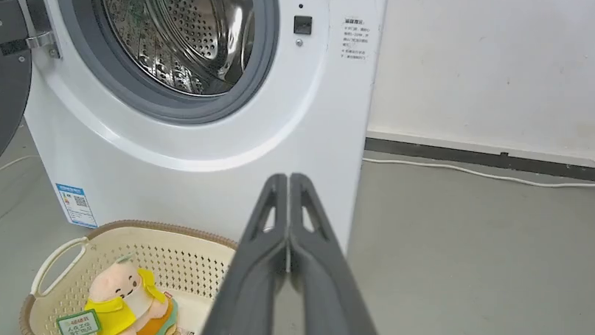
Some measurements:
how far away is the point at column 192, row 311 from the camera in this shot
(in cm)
~63.6 centimeters
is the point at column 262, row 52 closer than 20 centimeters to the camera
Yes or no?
no
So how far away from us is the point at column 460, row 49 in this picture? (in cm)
~90.6 centimeters
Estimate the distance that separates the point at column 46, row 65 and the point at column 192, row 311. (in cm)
~48.6 centimeters
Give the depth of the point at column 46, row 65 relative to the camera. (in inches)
~22.3 inches
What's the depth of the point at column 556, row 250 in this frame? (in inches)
~31.4 inches
